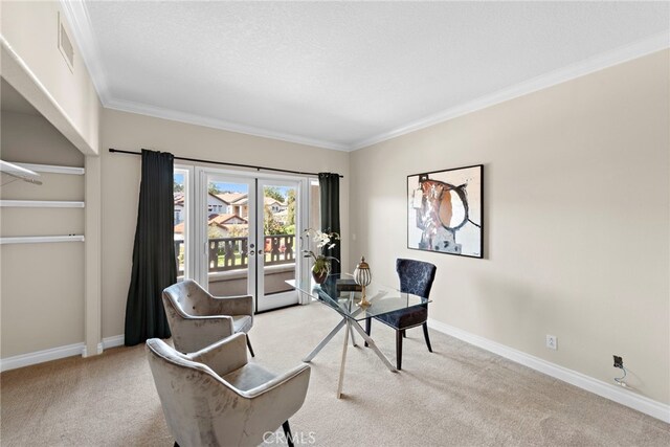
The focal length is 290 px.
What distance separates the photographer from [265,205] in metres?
4.24

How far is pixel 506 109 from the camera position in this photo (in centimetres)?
287

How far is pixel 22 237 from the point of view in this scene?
2.63 meters

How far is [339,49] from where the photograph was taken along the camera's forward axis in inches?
85.1

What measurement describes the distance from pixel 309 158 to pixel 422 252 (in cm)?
224

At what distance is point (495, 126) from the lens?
2.96 metres

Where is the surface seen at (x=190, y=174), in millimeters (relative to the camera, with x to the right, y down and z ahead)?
(-1791, -608, 3564)

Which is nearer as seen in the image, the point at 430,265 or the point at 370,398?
the point at 370,398

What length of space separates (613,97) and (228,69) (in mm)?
3067

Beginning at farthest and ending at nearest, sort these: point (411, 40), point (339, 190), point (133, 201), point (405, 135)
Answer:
point (339, 190), point (405, 135), point (133, 201), point (411, 40)

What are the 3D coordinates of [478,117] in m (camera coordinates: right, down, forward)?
(1.54, -1.13, 3.10)

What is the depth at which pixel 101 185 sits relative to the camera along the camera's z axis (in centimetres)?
300

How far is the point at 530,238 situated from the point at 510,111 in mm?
1249

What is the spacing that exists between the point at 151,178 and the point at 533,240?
395cm

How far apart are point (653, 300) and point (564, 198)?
93cm

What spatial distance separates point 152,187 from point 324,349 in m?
2.55

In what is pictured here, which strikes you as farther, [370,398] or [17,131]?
[17,131]

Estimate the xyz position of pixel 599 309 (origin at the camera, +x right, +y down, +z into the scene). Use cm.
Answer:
(211, 68, 230)

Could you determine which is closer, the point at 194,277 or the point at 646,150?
the point at 646,150

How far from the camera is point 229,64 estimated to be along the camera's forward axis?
2365 mm

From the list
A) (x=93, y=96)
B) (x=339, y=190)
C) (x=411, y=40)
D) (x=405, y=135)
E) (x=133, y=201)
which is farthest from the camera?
(x=339, y=190)

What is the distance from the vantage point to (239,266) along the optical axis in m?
4.06

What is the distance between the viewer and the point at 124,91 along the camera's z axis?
2.87 m
